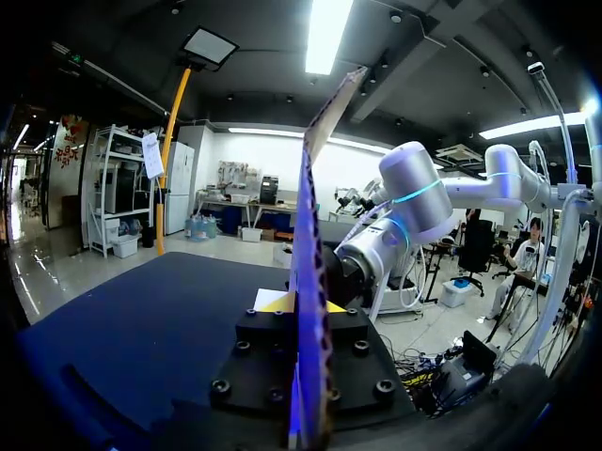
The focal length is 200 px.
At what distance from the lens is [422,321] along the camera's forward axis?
4.895 feet

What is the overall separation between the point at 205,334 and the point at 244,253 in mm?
3039

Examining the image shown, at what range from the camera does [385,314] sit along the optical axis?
5.470 feet

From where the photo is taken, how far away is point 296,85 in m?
3.426

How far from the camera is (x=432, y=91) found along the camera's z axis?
96.57 inches

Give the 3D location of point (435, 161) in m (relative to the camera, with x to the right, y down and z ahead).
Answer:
(3.792, -1.688, 4.547)

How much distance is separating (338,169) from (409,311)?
393.5 cm

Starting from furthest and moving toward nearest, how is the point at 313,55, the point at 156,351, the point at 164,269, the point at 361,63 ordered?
the point at 361,63
the point at 313,55
the point at 164,269
the point at 156,351

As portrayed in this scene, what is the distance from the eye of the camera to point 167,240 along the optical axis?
311.0 centimetres

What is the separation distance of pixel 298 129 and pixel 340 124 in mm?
1028

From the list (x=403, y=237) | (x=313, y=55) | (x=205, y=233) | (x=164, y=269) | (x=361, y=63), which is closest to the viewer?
(x=403, y=237)

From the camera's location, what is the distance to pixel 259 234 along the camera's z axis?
157.10 inches

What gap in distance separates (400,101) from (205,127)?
4.585m

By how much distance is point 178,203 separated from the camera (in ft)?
12.027

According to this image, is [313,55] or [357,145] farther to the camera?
[357,145]

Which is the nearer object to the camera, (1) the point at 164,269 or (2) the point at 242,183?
(1) the point at 164,269

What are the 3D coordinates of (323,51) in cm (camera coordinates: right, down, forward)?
(19.9, -164.1, 139.6)

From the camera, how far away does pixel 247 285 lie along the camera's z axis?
522 millimetres

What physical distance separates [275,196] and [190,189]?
81.91 inches

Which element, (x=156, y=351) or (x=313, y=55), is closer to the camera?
(x=156, y=351)

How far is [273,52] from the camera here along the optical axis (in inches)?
91.99

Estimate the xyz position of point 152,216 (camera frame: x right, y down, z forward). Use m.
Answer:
(-2.741, -0.070, 2.888)

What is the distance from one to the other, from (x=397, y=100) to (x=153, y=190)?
16.674 feet
